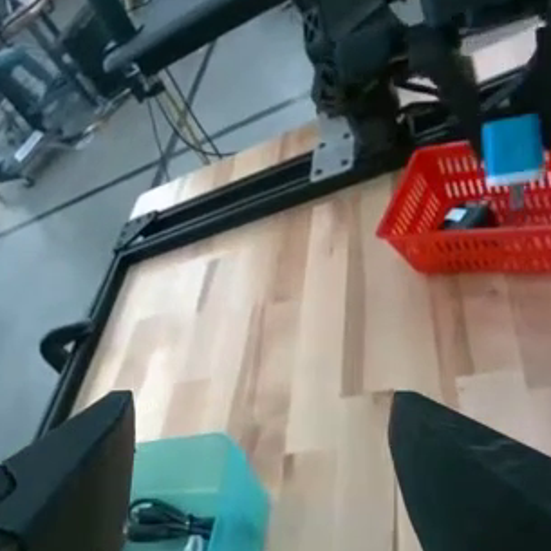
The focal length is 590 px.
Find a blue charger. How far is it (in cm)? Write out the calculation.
Position in the image: (515, 147)
Edges: (507, 118), (518, 184)
Span in pixels = √((518 - 507)² + (184 - 118)²) = 67 px
True span ≈ 4.2 cm
Depth = focal length · true span / span in pixels = 590 · 4.2 / 67 = 37.0 cm
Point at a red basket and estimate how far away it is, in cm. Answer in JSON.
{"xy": [495, 212], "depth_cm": 48.6}
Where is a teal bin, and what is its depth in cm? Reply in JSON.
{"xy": [192, 519], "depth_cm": 44.6}
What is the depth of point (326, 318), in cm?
54.3
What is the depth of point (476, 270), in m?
0.479
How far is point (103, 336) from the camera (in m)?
0.709
